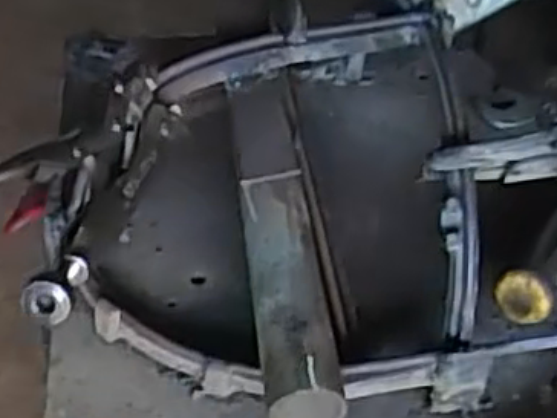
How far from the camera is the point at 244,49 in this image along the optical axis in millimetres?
441

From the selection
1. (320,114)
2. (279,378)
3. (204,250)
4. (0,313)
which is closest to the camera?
(279,378)

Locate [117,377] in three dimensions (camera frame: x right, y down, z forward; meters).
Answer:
(-0.072, 0.076, 0.441)

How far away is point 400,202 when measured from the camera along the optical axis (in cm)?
52.9

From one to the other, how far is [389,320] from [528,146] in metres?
0.128

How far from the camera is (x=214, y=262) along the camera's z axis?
492 millimetres

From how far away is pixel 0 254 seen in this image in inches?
62.82

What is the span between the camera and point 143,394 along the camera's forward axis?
1.427 feet

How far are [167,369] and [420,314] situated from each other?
12.6 cm

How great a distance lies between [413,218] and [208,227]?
4.41 inches

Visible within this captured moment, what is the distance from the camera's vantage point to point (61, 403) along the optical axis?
1.390 feet

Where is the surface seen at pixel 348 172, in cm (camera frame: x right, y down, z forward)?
(4.0, -2.1, 54.3)

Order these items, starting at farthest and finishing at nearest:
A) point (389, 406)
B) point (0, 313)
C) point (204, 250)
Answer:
point (0, 313)
point (204, 250)
point (389, 406)

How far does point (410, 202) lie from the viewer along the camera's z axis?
20.86 inches

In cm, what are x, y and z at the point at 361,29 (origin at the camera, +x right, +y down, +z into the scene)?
(3.9, -8.4, 44.4)

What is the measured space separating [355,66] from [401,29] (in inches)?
6.33

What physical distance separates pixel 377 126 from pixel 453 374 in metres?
0.214

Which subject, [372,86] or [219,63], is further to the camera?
[372,86]

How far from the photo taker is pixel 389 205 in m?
0.525

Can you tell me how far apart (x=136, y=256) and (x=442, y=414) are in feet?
0.568

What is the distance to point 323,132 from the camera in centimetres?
56.8

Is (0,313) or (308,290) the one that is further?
(0,313)
